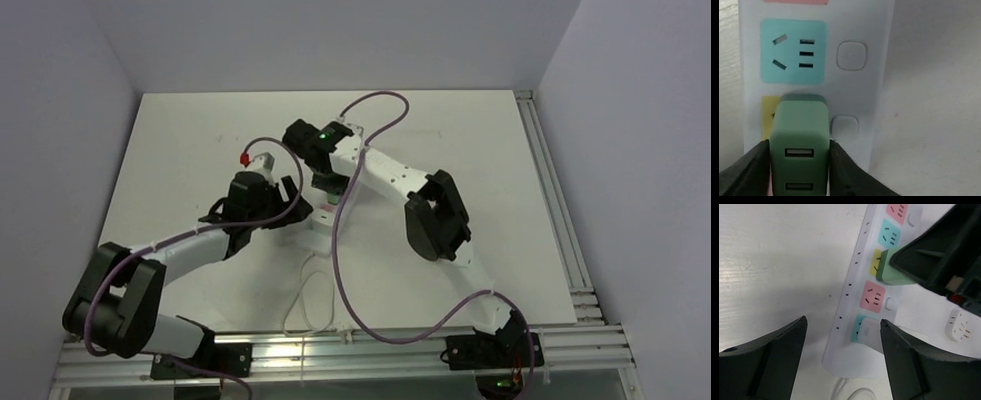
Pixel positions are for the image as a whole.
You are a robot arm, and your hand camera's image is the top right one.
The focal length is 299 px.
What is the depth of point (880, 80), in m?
0.16
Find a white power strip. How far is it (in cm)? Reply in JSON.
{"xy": [818, 30], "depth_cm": 14.9}
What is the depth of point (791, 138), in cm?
13.2
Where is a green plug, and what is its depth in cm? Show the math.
Pixel: (799, 160)
Edges: (770, 149), (829, 149)
Apparent size = 829 - 770 = 59 px
Real size: about 2.6 cm
Depth = focal length * real size / apparent size = 299 * 2.6 / 59 = 13.2 cm
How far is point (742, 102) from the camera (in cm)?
16.7
